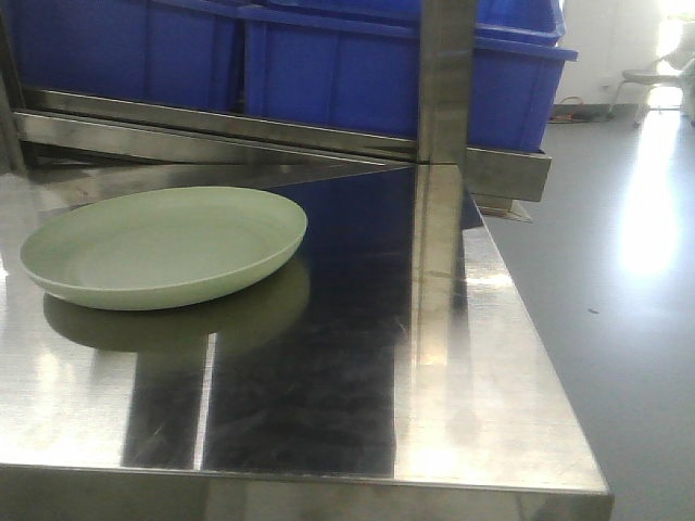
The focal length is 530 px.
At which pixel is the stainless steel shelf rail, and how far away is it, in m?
(67, 150), 0.842 m
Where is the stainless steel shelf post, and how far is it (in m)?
(447, 28), 0.672 m
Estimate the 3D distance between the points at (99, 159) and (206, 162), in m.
0.212
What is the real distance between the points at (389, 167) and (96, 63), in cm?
48.7
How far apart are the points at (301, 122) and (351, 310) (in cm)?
49.9
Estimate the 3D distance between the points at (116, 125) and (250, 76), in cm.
20.7
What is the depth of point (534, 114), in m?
0.787
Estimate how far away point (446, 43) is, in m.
0.678
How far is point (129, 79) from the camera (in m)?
0.852
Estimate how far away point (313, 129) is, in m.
0.792
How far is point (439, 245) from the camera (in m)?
0.765
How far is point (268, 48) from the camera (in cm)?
77.2
